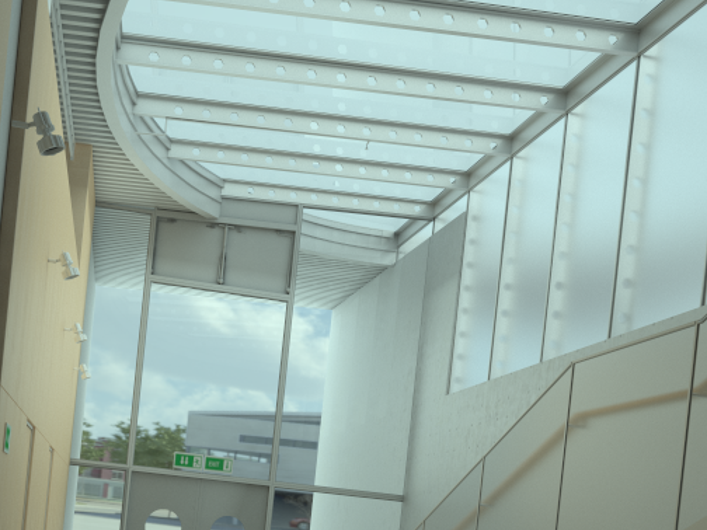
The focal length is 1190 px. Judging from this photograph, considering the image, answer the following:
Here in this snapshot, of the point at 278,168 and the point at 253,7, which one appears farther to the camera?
the point at 278,168

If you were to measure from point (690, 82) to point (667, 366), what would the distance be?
15.6 feet

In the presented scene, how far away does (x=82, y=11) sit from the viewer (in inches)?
400

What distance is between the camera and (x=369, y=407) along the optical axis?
56.1 feet

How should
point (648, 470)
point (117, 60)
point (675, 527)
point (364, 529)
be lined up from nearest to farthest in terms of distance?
point (675, 527) → point (648, 470) → point (117, 60) → point (364, 529)

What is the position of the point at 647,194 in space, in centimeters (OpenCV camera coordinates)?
(248, -56, 1048)

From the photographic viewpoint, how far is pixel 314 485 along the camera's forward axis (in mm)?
16709

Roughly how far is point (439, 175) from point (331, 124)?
7.97 feet

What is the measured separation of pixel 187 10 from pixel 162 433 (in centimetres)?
684

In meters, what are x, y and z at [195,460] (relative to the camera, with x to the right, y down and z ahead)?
(-2.19, 2.67, 16.39)

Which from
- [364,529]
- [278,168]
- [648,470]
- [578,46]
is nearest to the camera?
[648,470]

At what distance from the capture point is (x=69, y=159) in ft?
45.8

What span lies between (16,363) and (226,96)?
24.5 feet

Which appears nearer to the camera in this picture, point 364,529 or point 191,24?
point 191,24

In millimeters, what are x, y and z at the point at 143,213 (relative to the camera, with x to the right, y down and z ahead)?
(-2865, -641, 16998)

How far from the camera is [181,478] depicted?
16413 mm

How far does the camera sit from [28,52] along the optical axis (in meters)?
6.17

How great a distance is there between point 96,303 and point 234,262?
6.57 feet

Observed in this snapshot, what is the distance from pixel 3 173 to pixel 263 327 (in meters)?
11.2

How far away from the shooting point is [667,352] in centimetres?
590

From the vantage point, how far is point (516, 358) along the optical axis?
13.1m

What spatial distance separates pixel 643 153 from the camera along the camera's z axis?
10748mm
